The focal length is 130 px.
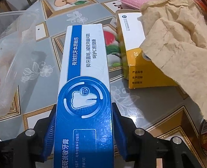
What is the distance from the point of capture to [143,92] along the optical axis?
16.5 centimetres

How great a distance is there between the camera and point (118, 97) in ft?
0.537

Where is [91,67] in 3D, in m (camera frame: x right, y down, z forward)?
(-0.011, -0.015, 0.123)

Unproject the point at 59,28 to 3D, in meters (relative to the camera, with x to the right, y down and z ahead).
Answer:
(-0.088, -0.114, 0.238)

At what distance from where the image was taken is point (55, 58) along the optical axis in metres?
0.199

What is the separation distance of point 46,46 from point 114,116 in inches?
7.21

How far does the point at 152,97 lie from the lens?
16.1 cm

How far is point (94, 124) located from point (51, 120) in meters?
0.032

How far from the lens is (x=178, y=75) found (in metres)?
0.096

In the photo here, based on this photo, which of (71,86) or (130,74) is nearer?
(71,86)

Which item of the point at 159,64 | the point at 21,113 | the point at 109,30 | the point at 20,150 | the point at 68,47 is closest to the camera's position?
the point at 20,150

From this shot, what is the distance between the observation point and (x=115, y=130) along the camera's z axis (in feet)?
0.328

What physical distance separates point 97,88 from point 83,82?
1.4 centimetres

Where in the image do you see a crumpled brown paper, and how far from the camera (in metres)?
[181, 45], 0.102 metres

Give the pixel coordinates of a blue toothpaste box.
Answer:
(85, 96)

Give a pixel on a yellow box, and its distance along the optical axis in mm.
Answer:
[138, 62], 148 mm

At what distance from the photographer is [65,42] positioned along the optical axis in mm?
139

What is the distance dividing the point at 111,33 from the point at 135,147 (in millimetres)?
194

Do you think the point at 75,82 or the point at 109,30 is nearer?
the point at 75,82

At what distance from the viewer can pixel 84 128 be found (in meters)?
0.095
